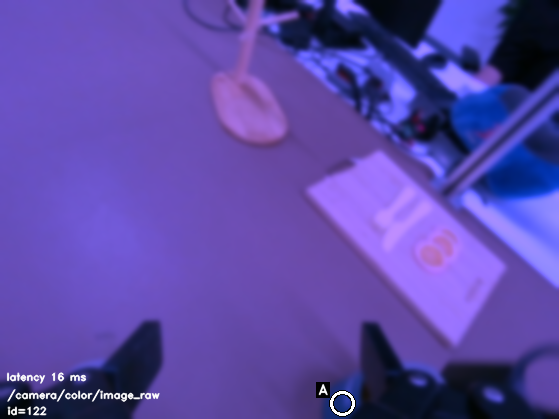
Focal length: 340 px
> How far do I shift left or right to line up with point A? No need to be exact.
right 73 mm
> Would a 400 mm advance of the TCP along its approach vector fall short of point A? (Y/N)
N
